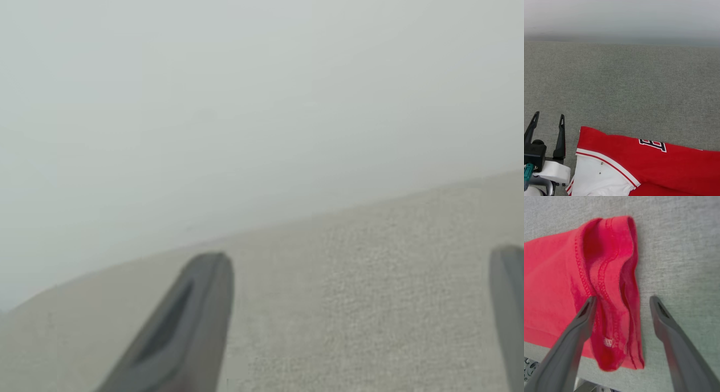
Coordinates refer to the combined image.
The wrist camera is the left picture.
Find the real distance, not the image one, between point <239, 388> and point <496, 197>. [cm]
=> 20.7 cm
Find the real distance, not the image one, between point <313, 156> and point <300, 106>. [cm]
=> 5.4 cm
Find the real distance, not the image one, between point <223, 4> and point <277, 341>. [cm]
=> 34.6 cm
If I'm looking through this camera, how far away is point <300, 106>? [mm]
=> 629 mm
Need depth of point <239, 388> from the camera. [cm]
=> 33.5 cm
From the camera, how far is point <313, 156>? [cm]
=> 65.2 cm
